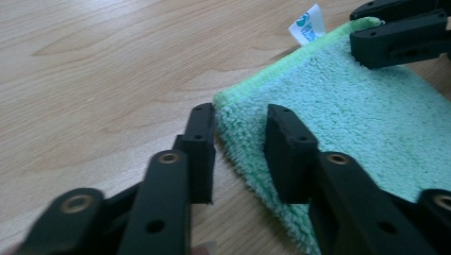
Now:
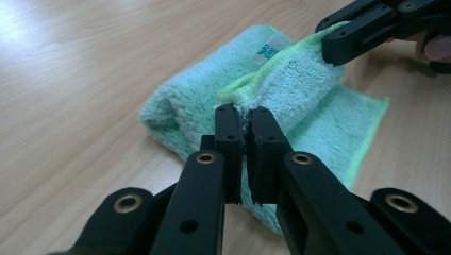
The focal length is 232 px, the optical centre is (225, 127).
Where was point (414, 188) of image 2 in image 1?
out of view
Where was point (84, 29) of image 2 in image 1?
[249, 49]
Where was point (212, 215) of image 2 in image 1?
on the gripper
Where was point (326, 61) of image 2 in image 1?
moved
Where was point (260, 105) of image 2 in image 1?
moved
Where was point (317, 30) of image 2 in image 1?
moved
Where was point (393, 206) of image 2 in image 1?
on the gripper
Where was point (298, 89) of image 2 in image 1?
moved
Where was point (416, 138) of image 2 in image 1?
out of view
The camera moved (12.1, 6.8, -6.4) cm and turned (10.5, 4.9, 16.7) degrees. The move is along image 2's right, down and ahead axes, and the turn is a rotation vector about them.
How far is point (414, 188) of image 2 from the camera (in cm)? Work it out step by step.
In image 1: out of view, so can't triangulate
Depth by eye ≈ 14.7 cm
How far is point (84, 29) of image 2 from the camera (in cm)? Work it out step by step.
In image 1: (249, 49)
Lens distortion: small
Without the rotation = (249, 49) rotated by (-10.5, -4.9, -16.7) degrees = (212, 93)
Disparity in x = 212 - 84 = 128 px
Pixels from centre = 212 - 225 = -13 px
Depth = (focal length · move right - pixels from centre · move ahead) / disparity = (232 · 12.1 - (-13) · (-6.4)) / 128 = (2807.2 - 83.2) / 128 = 2724 / 128 = 21.3 cm
